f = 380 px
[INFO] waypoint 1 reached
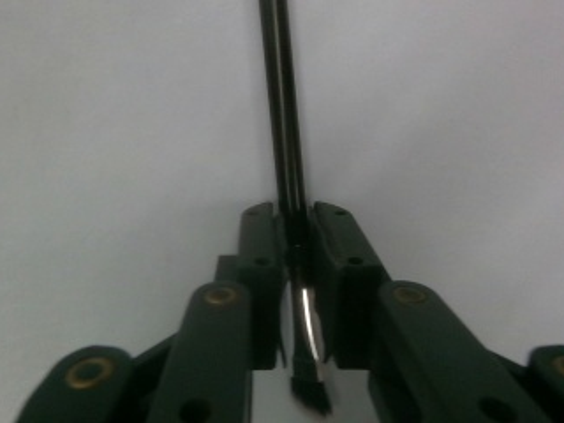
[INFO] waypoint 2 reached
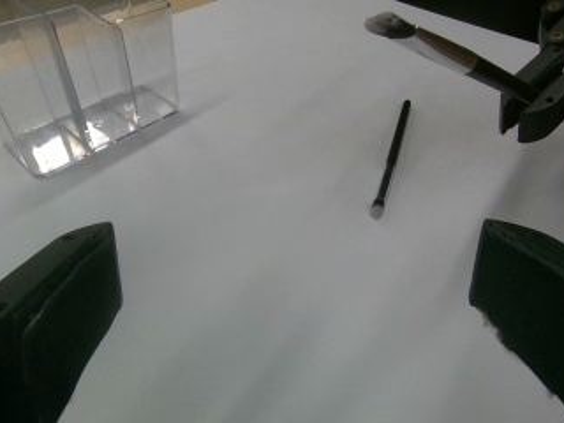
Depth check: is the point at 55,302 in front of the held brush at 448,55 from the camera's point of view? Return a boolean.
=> True
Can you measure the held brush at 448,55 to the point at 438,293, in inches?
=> 6 inches.
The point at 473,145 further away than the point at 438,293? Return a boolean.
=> True
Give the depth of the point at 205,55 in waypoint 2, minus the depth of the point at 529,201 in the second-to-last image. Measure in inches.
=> 11 inches.
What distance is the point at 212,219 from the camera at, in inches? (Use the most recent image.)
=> 10 inches.
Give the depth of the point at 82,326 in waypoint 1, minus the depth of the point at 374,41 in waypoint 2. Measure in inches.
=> -14 inches.
